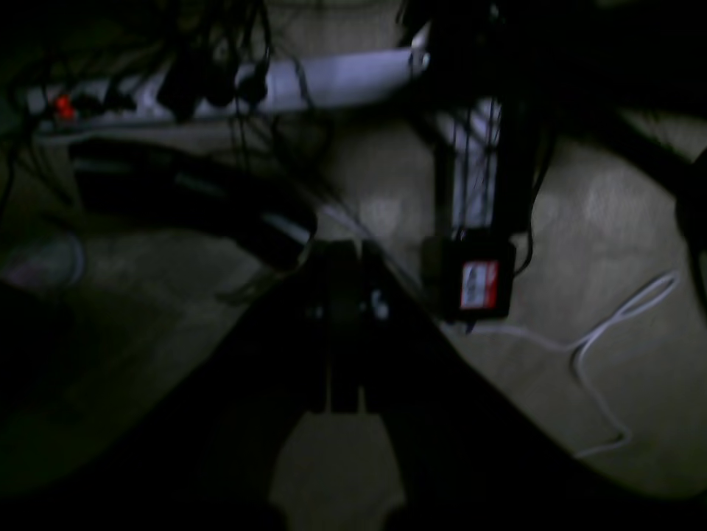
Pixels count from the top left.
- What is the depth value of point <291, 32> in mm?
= 370
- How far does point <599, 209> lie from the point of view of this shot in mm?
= 471
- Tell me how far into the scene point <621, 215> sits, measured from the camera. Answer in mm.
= 474
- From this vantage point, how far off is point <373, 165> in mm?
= 438
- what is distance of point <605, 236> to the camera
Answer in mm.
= 484
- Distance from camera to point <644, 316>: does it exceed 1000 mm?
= No.
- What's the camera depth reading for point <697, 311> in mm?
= 524
